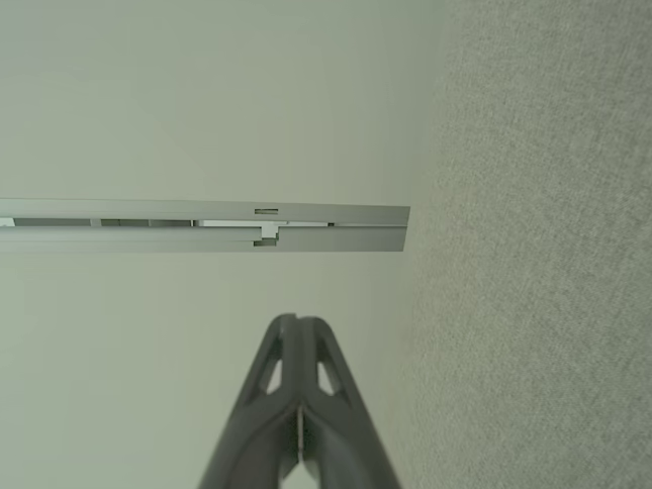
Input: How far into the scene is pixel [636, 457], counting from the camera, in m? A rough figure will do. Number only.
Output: 0.18
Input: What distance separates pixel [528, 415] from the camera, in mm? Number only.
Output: 247
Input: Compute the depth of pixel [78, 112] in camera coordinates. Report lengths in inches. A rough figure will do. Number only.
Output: 23
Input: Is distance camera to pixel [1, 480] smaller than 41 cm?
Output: no
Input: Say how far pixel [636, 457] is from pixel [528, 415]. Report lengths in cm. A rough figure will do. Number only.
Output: 7
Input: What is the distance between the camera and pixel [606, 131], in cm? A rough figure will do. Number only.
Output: 20
